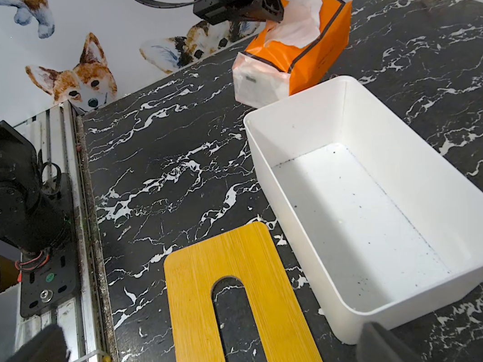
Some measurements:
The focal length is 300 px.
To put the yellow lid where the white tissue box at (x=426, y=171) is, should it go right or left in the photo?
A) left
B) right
B) right
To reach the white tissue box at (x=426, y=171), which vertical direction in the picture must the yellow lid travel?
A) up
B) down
A) up
